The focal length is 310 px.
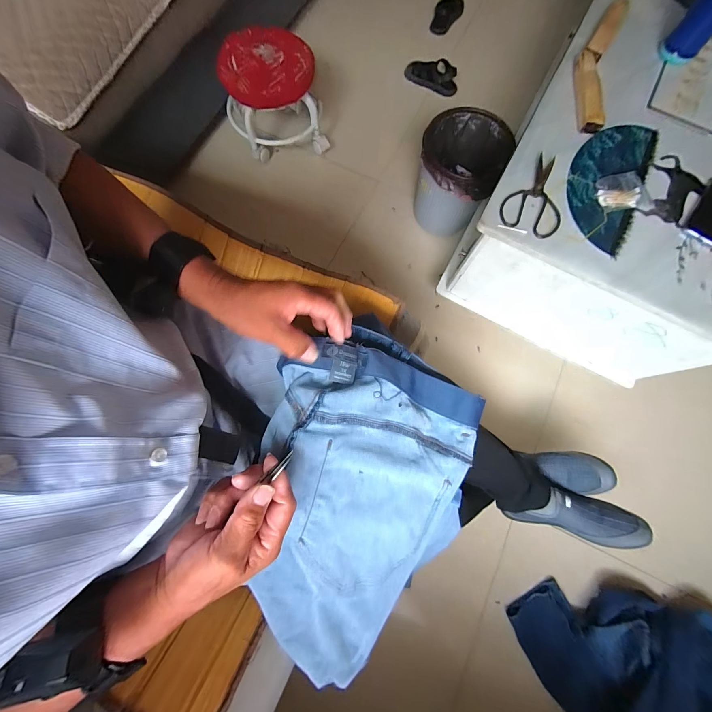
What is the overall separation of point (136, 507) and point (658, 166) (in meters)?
1.074

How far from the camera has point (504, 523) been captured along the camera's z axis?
92.0 cm

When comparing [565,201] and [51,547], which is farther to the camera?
[565,201]

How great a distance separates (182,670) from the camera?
15.08 inches

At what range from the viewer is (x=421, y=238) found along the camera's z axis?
105.8 centimetres

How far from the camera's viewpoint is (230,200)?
1.083m

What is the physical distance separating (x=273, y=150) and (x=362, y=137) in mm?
720

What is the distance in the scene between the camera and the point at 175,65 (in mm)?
1027

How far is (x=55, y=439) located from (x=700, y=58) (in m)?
1.467

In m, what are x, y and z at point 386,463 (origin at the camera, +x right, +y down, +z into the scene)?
(0.038, 0.133, 0.378)

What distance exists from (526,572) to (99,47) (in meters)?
1.658

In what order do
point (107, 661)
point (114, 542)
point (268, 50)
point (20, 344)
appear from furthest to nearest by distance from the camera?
point (268, 50), point (107, 661), point (114, 542), point (20, 344)

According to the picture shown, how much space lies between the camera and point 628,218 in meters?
0.625

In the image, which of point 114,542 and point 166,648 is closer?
point 114,542

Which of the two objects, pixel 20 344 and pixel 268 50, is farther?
pixel 268 50

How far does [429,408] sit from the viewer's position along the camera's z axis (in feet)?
1.367

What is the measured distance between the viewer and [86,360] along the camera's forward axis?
0.715 feet

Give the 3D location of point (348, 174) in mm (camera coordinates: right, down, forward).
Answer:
(-28, -684, 1153)

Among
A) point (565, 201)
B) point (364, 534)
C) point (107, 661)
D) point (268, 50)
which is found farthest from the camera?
point (268, 50)

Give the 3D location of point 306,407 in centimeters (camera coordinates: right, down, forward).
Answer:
(-5.8, 6.0, 35.7)

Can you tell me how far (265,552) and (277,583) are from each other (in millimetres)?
128

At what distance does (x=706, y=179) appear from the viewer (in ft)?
2.158

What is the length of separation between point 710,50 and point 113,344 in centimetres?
142.8
